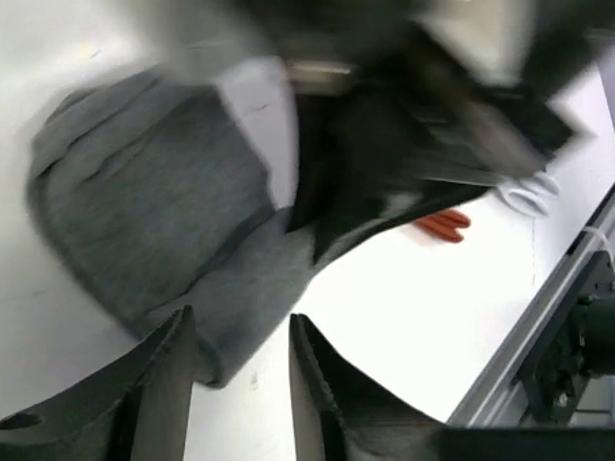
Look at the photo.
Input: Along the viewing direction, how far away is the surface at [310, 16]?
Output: It's 7.2 cm away.
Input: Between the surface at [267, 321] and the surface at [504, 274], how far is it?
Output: Close to 24.6 cm.
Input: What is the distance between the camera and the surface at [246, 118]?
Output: Roughly 24.3 cm from the viewpoint.
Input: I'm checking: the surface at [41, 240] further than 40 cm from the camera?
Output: no
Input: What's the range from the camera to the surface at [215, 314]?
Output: 19.9 cm or so.
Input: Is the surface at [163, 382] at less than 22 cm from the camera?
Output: yes
